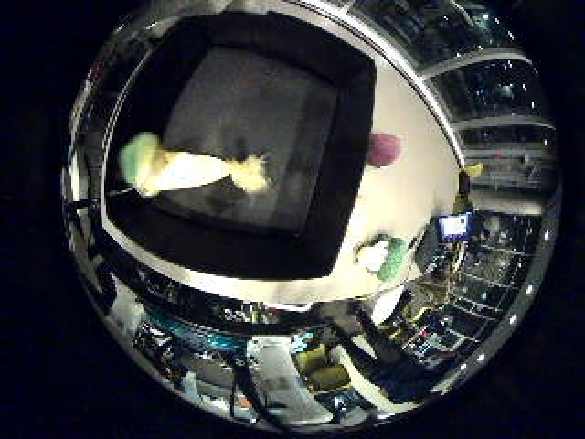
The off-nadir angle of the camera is 24°.
